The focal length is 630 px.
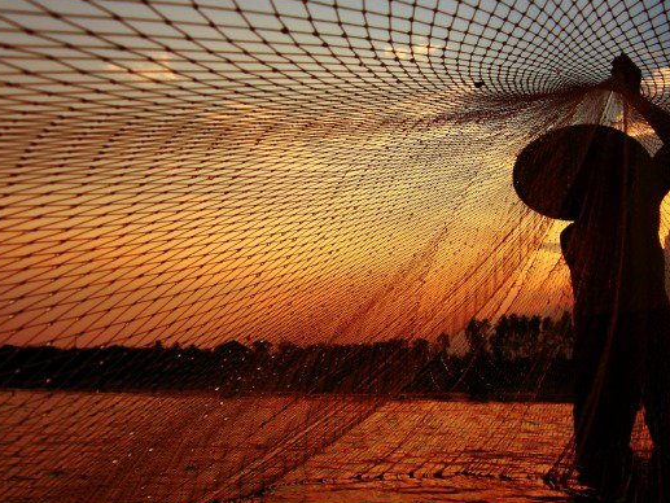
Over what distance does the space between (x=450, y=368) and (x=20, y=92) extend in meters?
3.88

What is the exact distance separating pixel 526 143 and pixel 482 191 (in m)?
0.64

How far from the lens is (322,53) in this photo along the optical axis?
4.18 meters

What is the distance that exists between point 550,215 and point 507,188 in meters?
0.86

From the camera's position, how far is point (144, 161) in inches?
173

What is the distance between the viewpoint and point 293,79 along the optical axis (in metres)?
4.42

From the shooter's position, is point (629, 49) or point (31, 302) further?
point (629, 49)

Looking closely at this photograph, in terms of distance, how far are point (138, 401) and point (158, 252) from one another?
1154 millimetres

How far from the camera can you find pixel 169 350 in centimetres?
499

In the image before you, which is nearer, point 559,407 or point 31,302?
point 31,302

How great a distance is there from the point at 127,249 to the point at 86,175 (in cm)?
59

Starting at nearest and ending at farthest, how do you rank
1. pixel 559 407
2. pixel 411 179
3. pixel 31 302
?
1. pixel 31 302
2. pixel 411 179
3. pixel 559 407

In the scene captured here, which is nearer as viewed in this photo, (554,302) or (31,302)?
(31,302)

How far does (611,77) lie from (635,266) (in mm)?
1664

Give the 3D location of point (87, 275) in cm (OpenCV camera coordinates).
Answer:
(-157, 15, 409)

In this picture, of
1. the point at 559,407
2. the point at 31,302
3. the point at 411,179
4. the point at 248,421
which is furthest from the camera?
the point at 559,407

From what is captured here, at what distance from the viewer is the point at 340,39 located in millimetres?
4084

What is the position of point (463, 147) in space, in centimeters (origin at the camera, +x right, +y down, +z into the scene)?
(116, -94, 554)

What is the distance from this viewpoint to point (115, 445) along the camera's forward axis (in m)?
4.11

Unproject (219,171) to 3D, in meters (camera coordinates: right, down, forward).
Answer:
(-0.87, -0.62, 4.82)

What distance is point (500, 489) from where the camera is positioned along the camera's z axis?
4632 mm

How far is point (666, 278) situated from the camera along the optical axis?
4808mm

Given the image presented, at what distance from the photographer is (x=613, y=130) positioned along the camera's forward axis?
464cm
